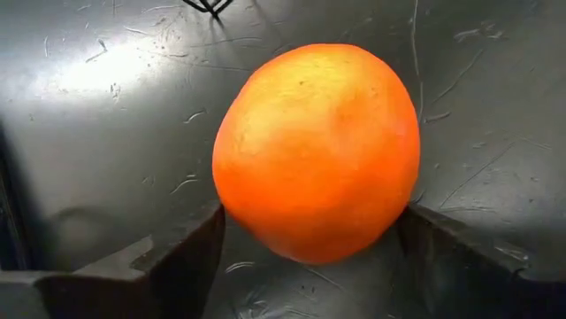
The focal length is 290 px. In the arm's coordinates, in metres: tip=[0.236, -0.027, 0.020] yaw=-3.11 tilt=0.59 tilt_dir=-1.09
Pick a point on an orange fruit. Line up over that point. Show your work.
Orange fruit: pixel (317, 149)
Going straight down, the gripper lands at: (312, 212)
Error right in the image ≈ 0.008 m
Error up in the image ≈ 0.018 m
Image right, in the arm's axes = (cos(yaw), sin(yaw)) = (cos(-3.11), sin(-3.11)) = (-1.000, -0.032)
Image up, in the arm's axes = (-sin(yaw), cos(yaw)) = (0.032, -1.000)
Move = error right * image right + error up * image up = 0.008 * (-1.000, -0.032) + 0.018 * (0.032, -1.000) = (-0.007, -0.018) m
New position = tip + move = (0.236, -0.027) + (-0.007, -0.018) = (0.229, -0.045) m
Distance to move = sqrt((-0.007)^2 + (-0.018)^2) = 0.019 m
Lined up to begin with (within 0.02 m)? 0.019 < 0.02, so yes
